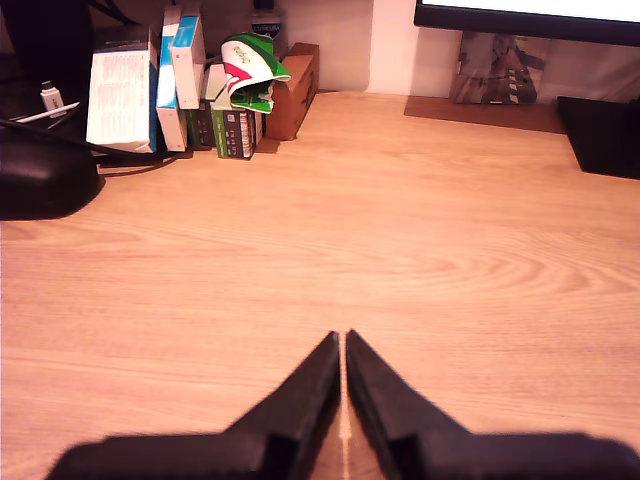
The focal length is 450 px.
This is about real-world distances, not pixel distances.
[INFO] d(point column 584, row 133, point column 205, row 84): 0.404 meters
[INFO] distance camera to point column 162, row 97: 0.396 meters
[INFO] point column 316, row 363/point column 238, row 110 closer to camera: point column 316, row 363
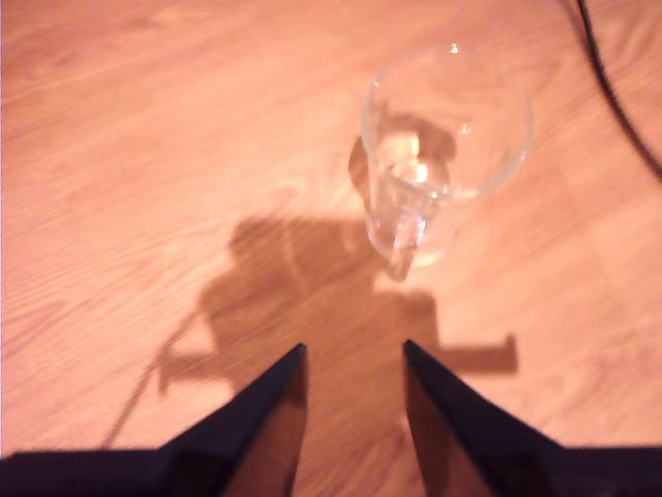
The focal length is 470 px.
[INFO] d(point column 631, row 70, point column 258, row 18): 0.252 meters
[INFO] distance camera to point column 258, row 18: 0.329 meters
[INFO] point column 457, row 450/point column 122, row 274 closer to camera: point column 457, row 450
